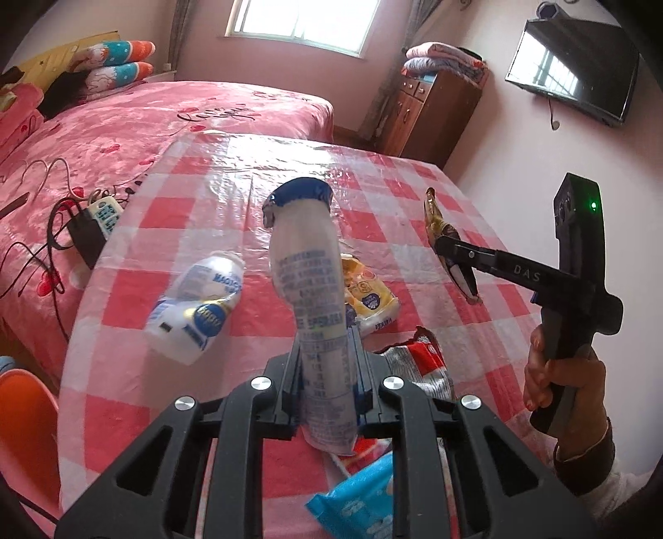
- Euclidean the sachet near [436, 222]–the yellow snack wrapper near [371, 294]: 102 millimeters
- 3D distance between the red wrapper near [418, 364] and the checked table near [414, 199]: 307 millimeters
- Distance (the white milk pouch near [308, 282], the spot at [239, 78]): 2849 millimeters
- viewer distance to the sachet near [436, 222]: 238 millimeters
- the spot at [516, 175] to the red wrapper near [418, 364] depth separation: 638 millimeters
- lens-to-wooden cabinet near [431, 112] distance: 1204 millimeters
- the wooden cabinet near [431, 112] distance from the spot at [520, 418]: 1560 millimeters
